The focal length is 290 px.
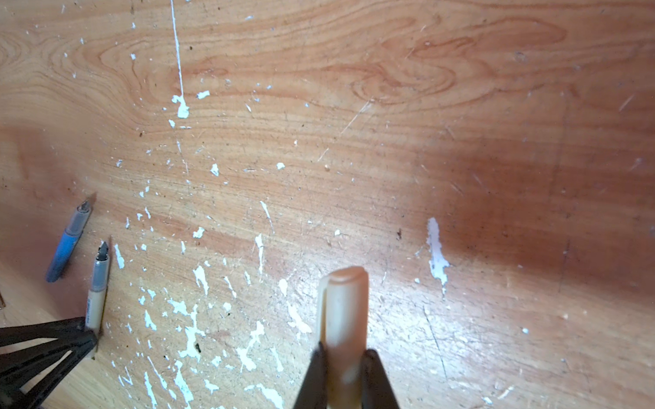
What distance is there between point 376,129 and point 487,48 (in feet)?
0.173

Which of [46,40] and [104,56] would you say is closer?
[104,56]

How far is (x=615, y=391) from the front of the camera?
0.105 metres

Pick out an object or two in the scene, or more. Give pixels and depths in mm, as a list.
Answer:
- beige cap (346,307): 83 mm

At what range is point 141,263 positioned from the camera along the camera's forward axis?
24.1 centimetres

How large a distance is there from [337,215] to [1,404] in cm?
30.2

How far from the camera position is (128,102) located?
0.718ft

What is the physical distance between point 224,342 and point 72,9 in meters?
0.264

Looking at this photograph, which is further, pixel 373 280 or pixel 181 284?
pixel 181 284

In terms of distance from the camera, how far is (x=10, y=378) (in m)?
0.247

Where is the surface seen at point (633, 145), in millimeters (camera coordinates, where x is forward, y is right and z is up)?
(92, 104, 19)

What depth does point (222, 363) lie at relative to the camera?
211mm

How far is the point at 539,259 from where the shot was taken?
110 millimetres

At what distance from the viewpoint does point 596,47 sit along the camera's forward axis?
0.305ft

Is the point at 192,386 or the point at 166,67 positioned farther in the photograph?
the point at 192,386

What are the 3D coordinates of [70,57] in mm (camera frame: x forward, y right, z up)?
(246, -205, 111)

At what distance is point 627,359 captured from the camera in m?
0.102

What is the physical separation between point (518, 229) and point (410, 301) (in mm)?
57
